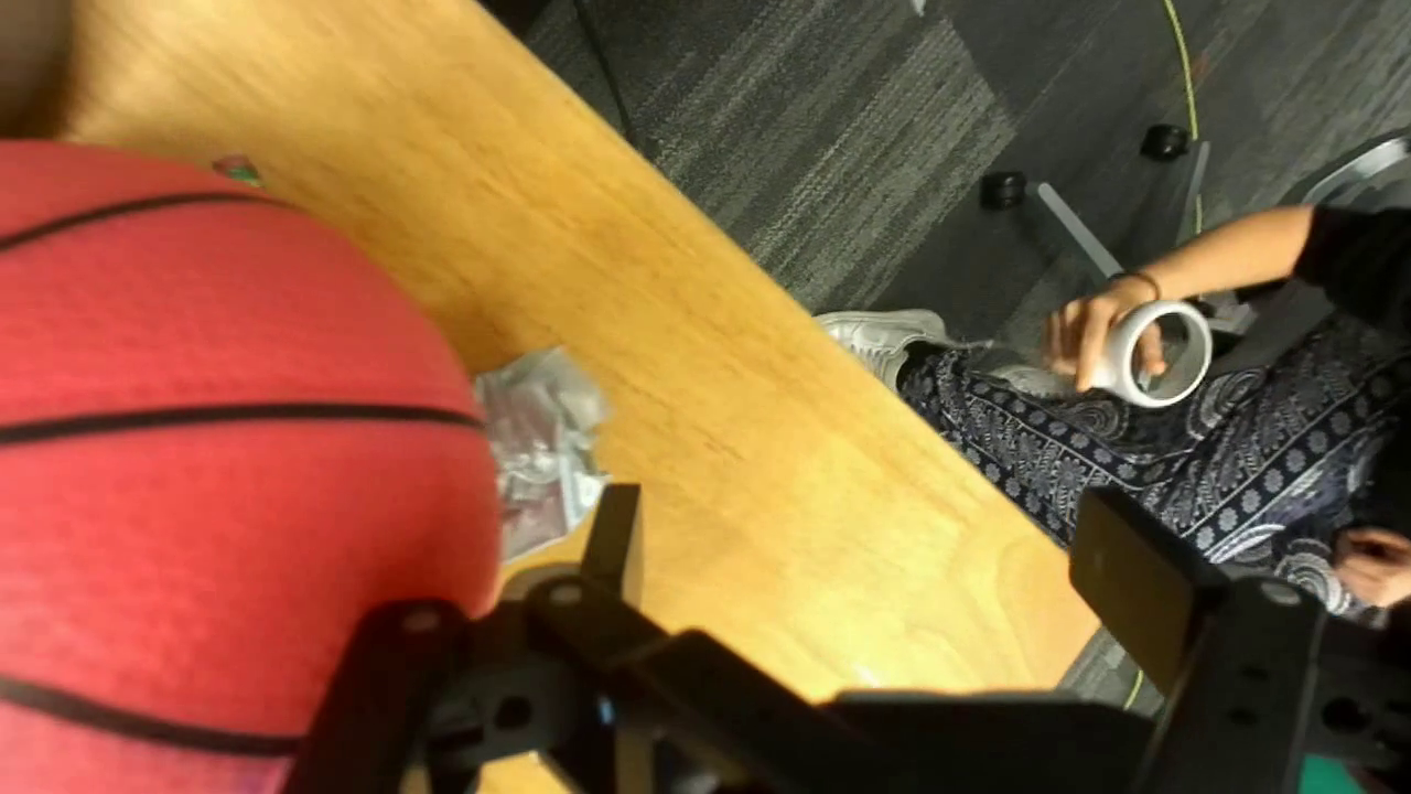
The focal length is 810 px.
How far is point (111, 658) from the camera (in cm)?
8.8
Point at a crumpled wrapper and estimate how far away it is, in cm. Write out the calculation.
Pixel: (540, 441)
Endpoints: (532, 353), (563, 537)
Apparent span = sqrt((563 - 532)^2 + (537 - 353)^2) = 187 px
Actual span ≈ 4.7 cm
Distance from the camera = focal length * actual span / apparent span = 810 * 4.7 / 187 = 20.4 cm
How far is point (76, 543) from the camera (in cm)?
8.7
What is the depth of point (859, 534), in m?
0.277
